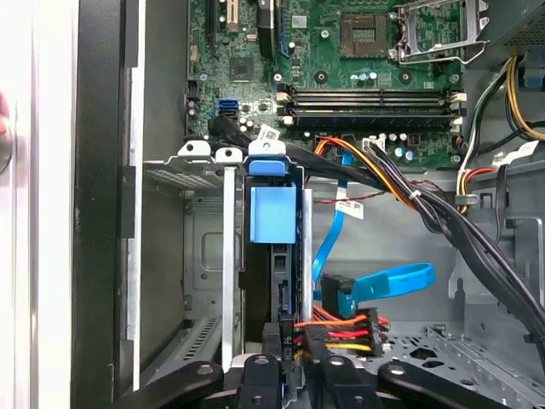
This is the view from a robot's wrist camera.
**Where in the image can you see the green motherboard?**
(x=341, y=77)

